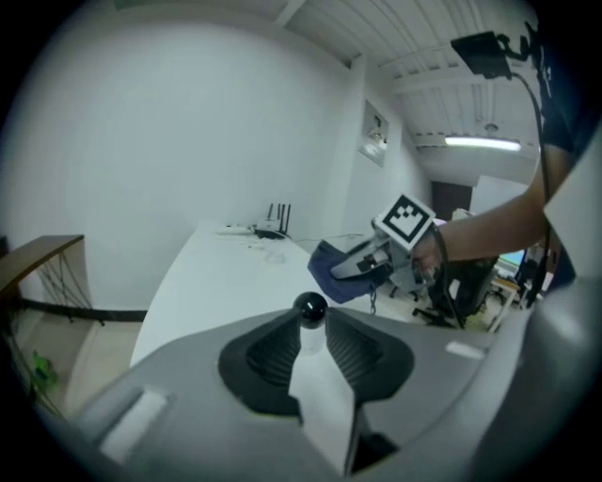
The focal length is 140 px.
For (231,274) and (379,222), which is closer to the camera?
(379,222)

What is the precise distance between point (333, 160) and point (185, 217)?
4.207 ft

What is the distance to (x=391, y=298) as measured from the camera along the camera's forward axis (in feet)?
5.167

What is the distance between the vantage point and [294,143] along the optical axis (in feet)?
3.260

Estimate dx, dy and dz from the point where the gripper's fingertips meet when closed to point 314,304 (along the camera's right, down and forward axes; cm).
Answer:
(0.6, 4.8, 9.6)

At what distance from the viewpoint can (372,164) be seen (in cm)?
121.8

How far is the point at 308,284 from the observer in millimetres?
443

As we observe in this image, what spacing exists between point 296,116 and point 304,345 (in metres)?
1.371

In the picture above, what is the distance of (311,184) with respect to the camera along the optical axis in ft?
3.881

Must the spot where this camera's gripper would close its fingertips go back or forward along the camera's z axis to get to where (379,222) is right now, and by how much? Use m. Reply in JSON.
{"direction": "forward", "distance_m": 0.076}

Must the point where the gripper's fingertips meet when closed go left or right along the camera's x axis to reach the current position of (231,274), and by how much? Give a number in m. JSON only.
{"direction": "left", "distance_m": 0.244}

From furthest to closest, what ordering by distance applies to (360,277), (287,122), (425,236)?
(287,122) > (360,277) > (425,236)

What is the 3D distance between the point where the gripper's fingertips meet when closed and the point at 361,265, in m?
0.138

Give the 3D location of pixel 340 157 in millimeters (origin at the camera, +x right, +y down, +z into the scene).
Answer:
(310, -737, 1160)

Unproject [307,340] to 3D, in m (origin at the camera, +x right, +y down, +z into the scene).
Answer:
(0.003, 0.182, 0.222)

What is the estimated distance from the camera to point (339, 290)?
243 mm

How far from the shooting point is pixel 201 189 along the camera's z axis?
2.513 feet

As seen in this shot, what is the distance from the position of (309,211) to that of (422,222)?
112.4 cm

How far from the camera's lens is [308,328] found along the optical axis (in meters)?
0.201

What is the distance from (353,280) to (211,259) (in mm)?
503

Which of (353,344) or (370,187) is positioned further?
(370,187)

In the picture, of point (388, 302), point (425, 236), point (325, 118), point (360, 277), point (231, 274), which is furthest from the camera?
point (388, 302)

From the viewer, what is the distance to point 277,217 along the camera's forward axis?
42.50 inches

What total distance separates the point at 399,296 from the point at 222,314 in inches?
82.06

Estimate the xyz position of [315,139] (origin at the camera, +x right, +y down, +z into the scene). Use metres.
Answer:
(0.085, -0.853, 1.069)

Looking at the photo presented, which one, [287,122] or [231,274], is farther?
[287,122]

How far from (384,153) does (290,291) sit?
1634 mm
